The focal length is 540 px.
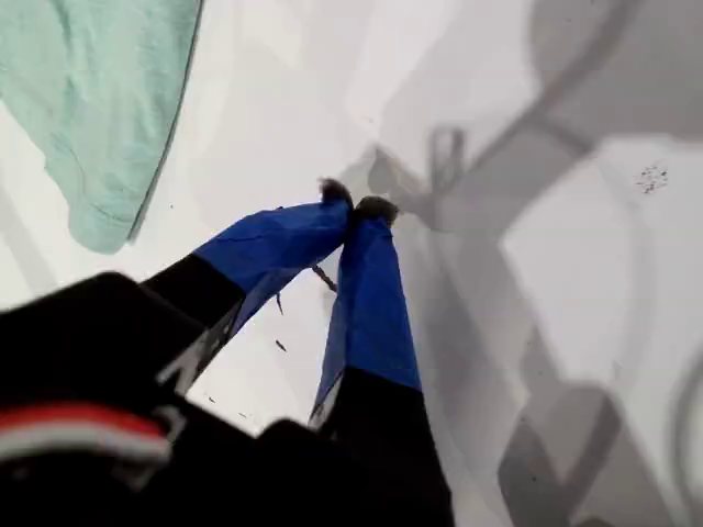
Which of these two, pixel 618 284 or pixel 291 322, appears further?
pixel 291 322

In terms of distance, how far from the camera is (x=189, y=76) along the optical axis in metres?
0.25

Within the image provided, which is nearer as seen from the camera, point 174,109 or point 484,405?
point 484,405

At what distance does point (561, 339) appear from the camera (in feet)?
0.57

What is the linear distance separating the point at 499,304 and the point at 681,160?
67 mm

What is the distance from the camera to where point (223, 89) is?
240mm

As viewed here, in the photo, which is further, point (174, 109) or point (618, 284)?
point (174, 109)

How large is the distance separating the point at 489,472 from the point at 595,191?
0.10 meters

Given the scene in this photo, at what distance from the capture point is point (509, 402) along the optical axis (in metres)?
0.19

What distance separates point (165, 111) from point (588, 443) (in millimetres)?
228

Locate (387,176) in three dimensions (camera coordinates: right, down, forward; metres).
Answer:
(0.014, -0.032, 0.199)

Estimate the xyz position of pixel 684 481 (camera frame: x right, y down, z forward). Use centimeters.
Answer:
(9.9, 6.4, 15.9)

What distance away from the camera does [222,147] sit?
0.809 ft

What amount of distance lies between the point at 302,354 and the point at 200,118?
119 millimetres

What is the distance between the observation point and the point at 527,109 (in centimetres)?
16.7

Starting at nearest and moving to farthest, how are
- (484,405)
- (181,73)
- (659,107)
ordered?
(659,107) → (484,405) → (181,73)

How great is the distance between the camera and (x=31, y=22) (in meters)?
0.31

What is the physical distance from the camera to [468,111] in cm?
17.7

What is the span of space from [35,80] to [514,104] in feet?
0.94

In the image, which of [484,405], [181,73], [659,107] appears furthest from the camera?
[181,73]

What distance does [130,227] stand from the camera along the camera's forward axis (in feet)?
0.96

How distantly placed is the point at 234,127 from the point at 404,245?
0.10m

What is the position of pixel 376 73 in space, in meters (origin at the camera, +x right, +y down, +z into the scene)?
(0.010, -0.069, 0.194)
